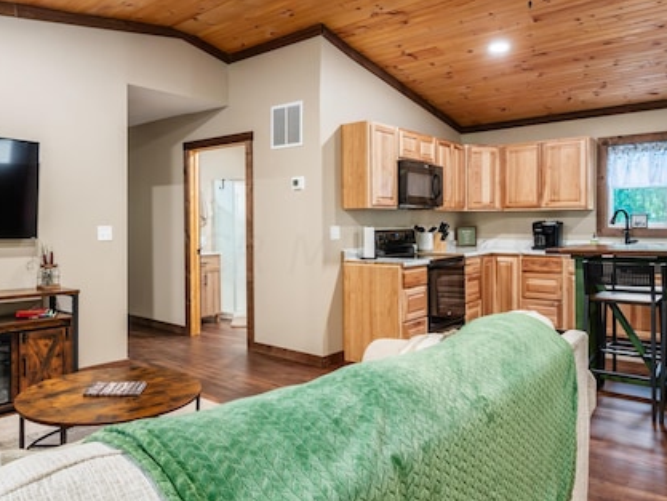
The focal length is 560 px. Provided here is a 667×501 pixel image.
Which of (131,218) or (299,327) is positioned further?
(131,218)

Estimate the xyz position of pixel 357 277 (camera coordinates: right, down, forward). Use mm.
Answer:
(205, 243, 5017)

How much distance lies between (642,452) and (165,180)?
5147mm

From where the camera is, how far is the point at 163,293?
20.8 feet

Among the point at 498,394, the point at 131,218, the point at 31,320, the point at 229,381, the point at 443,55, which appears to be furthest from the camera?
the point at 131,218

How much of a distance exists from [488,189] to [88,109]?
4520 millimetres

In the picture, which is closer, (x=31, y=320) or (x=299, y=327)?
(x=31, y=320)

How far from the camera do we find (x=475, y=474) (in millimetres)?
1210

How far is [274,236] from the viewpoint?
5310 mm

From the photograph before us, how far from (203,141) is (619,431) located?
177 inches

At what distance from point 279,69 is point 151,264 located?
9.18 ft

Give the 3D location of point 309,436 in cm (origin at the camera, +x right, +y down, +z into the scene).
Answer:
(-4, 29, 87)

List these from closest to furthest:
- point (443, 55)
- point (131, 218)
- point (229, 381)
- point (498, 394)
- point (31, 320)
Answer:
point (498, 394) < point (31, 320) < point (229, 381) < point (443, 55) < point (131, 218)

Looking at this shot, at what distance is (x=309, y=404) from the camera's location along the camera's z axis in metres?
0.95

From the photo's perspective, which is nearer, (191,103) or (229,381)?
(229,381)

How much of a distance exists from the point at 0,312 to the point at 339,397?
3859mm

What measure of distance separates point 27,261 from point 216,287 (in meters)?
3.01

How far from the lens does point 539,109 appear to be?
257 inches

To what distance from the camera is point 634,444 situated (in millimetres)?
3242

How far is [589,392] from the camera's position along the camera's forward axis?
2261 mm

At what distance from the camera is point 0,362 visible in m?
3.55

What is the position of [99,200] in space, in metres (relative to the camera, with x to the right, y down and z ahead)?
(-1.96, -0.42, 4.56)

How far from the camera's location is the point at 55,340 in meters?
3.78
